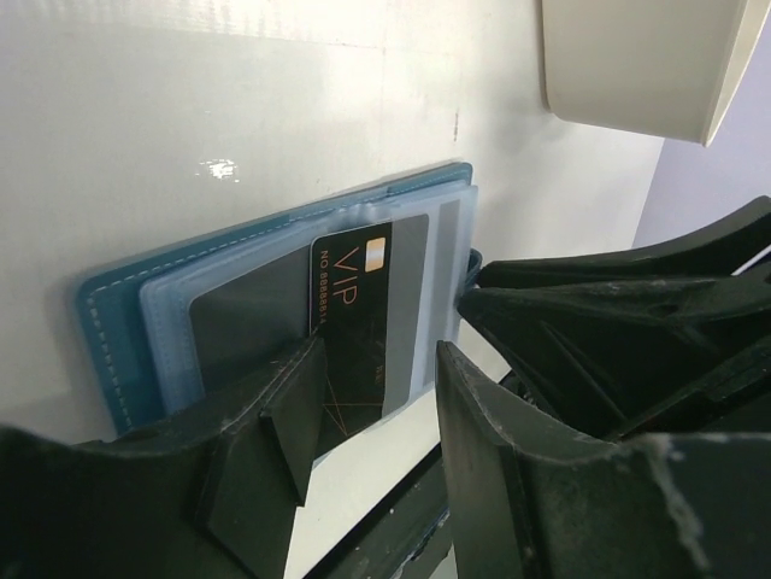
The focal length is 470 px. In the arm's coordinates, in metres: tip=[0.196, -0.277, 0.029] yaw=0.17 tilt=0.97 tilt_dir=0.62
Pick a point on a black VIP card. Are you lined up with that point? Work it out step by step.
Black VIP card: pixel (362, 300)
Where the gripper would land if lowered straight down: (337, 326)
Gap right in the picture ≈ 0.012 m
Gap up in the picture ≈ 0.004 m
Picture right, in the arm's axes = (cos(yaw), sin(yaw)) = (cos(0.17), sin(0.17)) = (0.986, 0.169)
Picture up, in the arm's axes = (-sin(yaw), cos(yaw)) = (-0.169, 0.986)
Move = gap right × picture right + gap up × picture up = 0.012 × (0.986, 0.169) + 0.004 × (-0.169, 0.986) = (0.011, 0.006) m
Target = tip + move = (0.196, -0.277) + (0.011, 0.006) = (0.207, -0.271) m
Length of the move = √(0.011² + 0.006²) = 0.013 m
Lined up (within 0.02 m)? 0.013 < 0.02, so yes
